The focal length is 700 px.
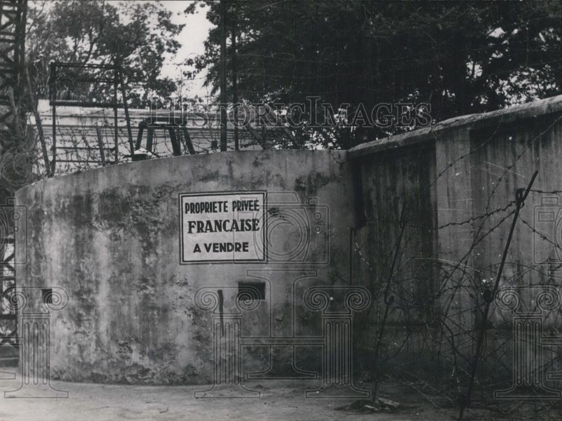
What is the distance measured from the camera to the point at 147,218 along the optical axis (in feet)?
28.5

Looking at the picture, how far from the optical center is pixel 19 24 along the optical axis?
12803 millimetres

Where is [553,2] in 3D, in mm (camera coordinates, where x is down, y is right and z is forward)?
(-3299, 4319, 11112)

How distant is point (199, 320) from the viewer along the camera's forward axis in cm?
842

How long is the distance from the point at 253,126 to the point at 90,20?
37.6ft

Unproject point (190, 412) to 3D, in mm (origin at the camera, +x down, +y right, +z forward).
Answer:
(2032, -913, 7032)

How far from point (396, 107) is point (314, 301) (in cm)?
330

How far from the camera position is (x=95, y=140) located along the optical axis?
11.1m

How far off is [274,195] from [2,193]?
22.9 ft

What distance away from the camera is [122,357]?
8.66 meters

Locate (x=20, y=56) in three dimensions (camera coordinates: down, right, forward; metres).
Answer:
(-2.92, -4.92, 13.26)

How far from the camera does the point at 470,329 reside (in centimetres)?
703

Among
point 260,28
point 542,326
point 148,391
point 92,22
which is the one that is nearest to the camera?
point 542,326

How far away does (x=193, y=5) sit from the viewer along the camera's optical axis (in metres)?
10.8

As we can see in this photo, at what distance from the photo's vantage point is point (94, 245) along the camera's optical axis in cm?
899

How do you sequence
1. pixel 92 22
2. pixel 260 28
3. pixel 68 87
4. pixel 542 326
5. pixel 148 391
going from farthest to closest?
1. pixel 92 22
2. pixel 68 87
3. pixel 260 28
4. pixel 148 391
5. pixel 542 326

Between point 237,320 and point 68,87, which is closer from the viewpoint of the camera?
point 237,320

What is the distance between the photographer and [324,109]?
407 inches

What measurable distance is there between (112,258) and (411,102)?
4.78 meters

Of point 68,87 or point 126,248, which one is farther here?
point 68,87

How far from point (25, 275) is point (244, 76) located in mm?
4285

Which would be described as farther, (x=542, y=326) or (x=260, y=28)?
(x=260, y=28)

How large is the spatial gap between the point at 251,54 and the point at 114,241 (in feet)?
11.6
